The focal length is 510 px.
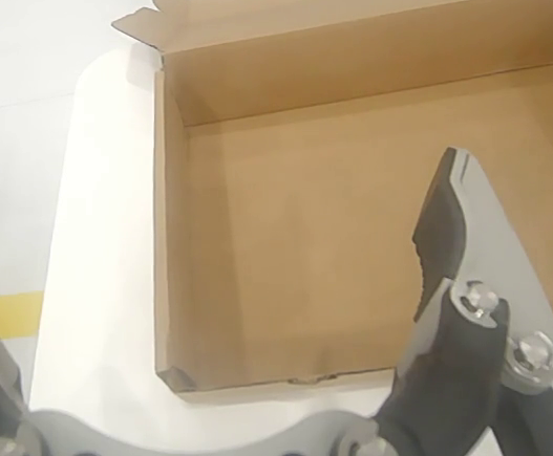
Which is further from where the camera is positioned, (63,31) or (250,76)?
(63,31)

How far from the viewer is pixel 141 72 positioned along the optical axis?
1.456ft

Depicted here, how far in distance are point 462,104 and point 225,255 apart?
214 mm

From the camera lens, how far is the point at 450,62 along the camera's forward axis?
1.288ft

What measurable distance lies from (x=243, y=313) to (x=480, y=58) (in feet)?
0.861

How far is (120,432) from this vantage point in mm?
303

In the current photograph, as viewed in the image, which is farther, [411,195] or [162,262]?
[411,195]

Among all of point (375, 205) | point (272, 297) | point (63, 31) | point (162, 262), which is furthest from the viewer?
point (63, 31)

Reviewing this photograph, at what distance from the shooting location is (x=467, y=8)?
0.363 metres

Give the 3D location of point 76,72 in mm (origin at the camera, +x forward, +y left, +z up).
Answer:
(1503, 643, 493)

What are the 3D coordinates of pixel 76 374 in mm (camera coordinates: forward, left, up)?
(318, 125, -92)

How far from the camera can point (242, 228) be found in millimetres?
358

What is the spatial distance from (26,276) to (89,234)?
0.978m

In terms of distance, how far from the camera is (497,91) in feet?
1.300

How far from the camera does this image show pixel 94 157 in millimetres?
398

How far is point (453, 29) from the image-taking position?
14.68 inches

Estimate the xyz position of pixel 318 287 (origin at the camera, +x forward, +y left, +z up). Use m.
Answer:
(0.335, -0.026, -0.036)

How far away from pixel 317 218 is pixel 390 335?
3.42 inches

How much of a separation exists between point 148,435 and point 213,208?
0.150 m

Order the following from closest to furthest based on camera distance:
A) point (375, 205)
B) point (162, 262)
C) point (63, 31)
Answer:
point (162, 262) < point (375, 205) < point (63, 31)

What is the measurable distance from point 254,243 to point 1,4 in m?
1.931

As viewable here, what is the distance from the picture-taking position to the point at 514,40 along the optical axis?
38.4 centimetres

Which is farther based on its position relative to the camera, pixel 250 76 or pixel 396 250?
pixel 250 76
